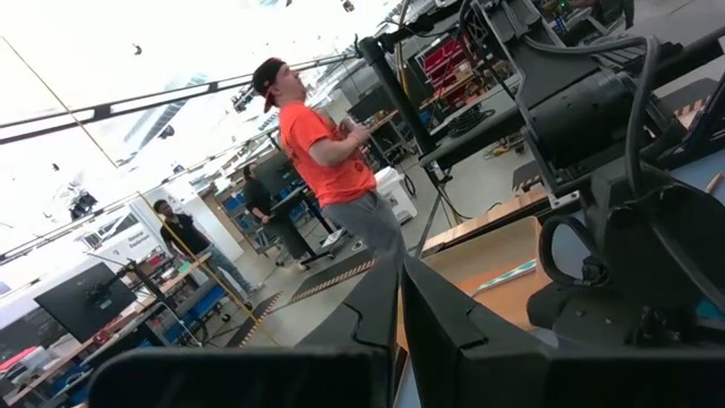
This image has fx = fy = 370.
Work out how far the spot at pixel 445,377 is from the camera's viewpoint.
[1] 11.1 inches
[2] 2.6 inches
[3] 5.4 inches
[2] 2.6 inches

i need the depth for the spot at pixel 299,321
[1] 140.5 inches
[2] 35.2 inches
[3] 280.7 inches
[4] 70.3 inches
[1] 140.5 inches

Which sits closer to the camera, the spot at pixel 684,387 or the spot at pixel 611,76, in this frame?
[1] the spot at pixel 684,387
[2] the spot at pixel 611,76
[1] the spot at pixel 684,387

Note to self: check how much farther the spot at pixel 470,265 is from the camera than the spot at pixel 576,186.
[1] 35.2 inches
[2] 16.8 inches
[2] 16.8 inches

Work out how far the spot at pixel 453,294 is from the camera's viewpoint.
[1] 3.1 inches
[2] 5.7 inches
[1] 3.1 inches

